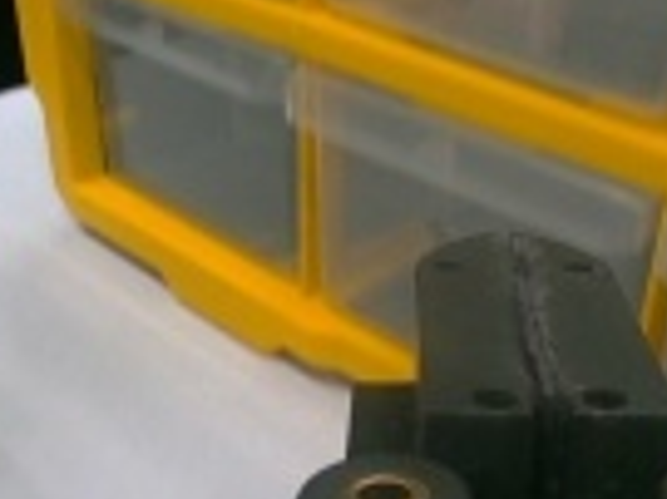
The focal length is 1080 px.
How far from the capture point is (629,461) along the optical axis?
8.0cm

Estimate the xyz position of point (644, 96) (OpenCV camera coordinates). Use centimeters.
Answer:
(7.0, -3.4, 23.8)

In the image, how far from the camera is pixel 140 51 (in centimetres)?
35.9

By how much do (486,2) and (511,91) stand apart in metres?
0.02

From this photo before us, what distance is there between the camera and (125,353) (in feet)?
1.22

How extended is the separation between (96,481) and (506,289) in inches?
9.02

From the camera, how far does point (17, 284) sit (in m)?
0.41

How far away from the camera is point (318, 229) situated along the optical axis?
1.109 ft

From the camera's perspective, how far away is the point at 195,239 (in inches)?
15.26

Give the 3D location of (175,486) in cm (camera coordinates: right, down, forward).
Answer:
(-4.5, 6.9, 31.3)

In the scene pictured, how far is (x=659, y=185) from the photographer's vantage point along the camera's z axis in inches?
9.30

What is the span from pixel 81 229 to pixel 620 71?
26.2 centimetres

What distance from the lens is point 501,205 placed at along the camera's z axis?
0.27 metres

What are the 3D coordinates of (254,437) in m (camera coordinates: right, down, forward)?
(-0.024, 0.058, 0.332)

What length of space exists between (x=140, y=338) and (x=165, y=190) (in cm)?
5.8

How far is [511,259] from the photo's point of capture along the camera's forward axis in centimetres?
12.4

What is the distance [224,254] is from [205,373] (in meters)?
0.04
